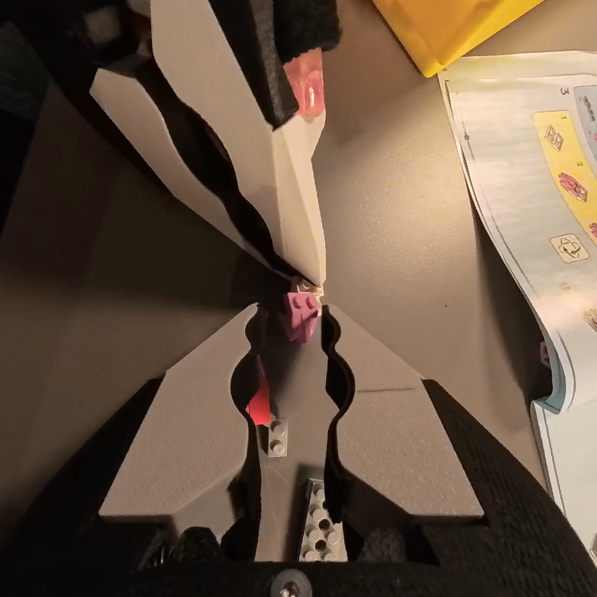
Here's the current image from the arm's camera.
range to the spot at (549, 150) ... 217mm
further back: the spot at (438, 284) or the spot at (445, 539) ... the spot at (438, 284)
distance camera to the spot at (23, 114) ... 809mm
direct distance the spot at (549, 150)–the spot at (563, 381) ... 133mm
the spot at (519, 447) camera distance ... 176mm
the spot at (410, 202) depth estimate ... 187mm
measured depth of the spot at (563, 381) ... 163mm
